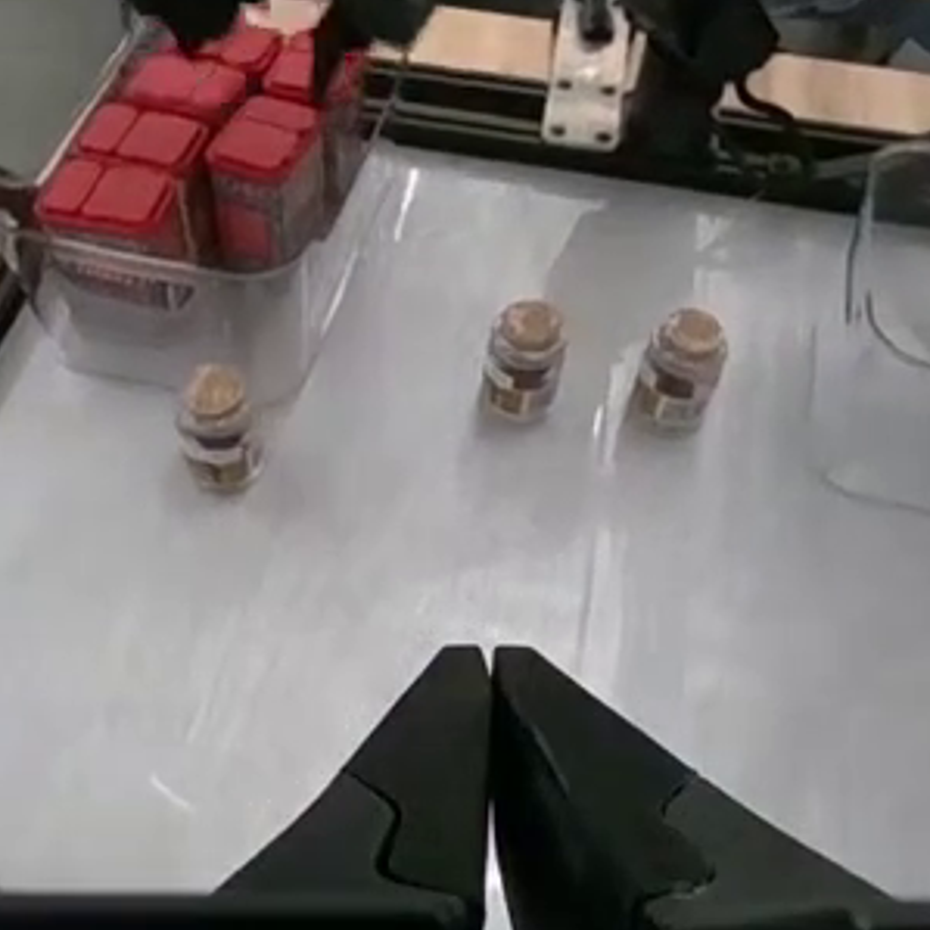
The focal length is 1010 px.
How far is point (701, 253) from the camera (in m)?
0.632
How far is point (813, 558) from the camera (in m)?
0.505
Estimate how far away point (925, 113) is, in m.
0.705
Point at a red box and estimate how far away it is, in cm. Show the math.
Position in the image: (265, 166)
Endpoints: (213, 190), (321, 178)
Apparent size = √((321 − 213)² + (190 − 178)²) = 109 px
Real size ≈ 6.3 cm
Depth = focal length × real size / apparent size = 1010 × 6.3 / 109 = 58.4 cm
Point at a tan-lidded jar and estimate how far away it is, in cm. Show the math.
Position in the image: (530, 346)
Endpoints: (525, 303), (525, 418)
Apparent size = 418 − 303 = 115 px
Real size ≈ 6.1 cm
Depth = focal length × real size / apparent size = 1010 × 6.1 / 115 = 53.6 cm
